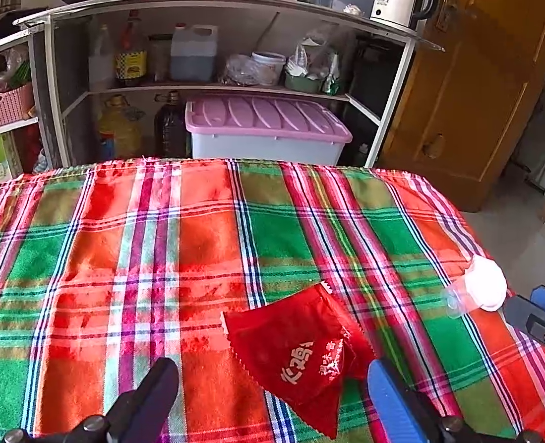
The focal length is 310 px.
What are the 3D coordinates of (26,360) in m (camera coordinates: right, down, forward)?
(-0.140, 0.069, 0.116)

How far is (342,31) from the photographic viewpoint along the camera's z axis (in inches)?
41.72

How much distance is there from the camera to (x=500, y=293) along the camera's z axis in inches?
6.91

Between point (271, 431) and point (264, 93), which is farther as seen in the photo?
point (264, 93)

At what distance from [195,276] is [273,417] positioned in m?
0.096

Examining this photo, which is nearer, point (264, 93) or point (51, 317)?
point (51, 317)

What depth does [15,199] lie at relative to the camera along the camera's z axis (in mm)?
212

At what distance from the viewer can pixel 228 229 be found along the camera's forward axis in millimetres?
215

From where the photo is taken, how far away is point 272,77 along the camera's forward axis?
3.363ft

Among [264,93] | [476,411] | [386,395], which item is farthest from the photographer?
[264,93]

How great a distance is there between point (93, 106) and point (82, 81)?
0.171 m

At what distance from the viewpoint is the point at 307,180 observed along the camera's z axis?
0.288 m

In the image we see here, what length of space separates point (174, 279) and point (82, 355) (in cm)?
7.3

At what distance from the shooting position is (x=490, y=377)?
6.06 inches

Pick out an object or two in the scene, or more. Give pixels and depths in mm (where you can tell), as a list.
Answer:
- red snack wrapper [296,355]
- table [78,286]: 160 mm

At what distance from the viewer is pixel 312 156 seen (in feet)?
3.196

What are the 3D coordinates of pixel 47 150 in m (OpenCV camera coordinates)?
(-0.637, -0.240, 0.691)
